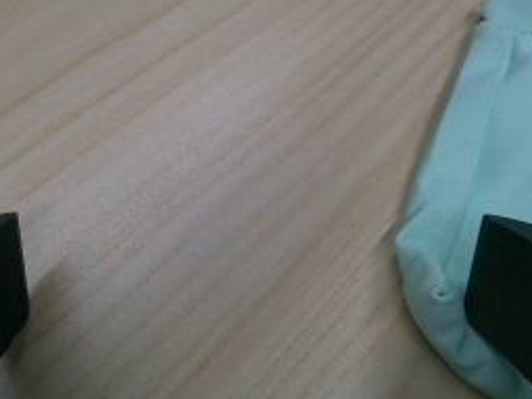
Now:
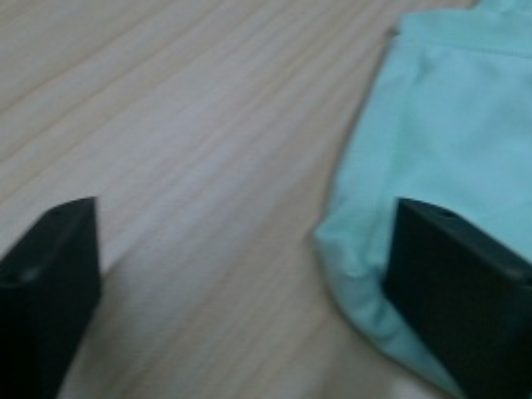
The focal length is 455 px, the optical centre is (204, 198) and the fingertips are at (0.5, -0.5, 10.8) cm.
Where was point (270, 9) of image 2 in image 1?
out of view
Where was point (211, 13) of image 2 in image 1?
out of view
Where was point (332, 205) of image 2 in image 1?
[412, 210]
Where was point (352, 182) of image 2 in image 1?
[434, 185]
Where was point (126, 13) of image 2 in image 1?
out of view
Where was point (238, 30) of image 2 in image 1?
[309, 1]
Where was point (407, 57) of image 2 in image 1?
[497, 47]
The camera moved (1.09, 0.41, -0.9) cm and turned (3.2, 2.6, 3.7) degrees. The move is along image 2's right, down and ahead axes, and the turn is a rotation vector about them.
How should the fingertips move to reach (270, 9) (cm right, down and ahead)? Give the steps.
In image 1: out of view, so can't triangulate
Depth ≈ 15.7 cm
Right of the camera = (x − centre x) × depth ÷ focal length = (270 − 204) × 15.7 ÷ 455 = 2.3 cm
Down from the camera = (y − centre y) × depth ÷ focal length = (9 − 198) × 15.7 ÷ 455 = -6.5 cm
From the fingertips = (right, down, depth) − fingertips = (2.3, -6.5, 15.7) − (0.5, -0.5, 10.8) = (1.8, -6.0, 4.9) cm
Between the fingers? no
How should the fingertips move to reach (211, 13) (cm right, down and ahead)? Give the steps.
In image 1: out of view, so can't triangulate
Depth ≈ 15.5 cm
Right of the camera = (x − centre x) × depth ÷ focal length = (211 − 204) × 15.5 ÷ 455 = 0.2 cm
Down from the camera = (y − centre y) × depth ÷ focal length = (13 − 198) × 15.5 ÷ 455 = -6.3 cm
From the fingertips = (right, down, depth) − fingertips = (0.2, -6.3, 15.5) − (0.5, -0.5, 10.8) = (-0.3, -5.8, 4.7) cm
Between the fingers? no
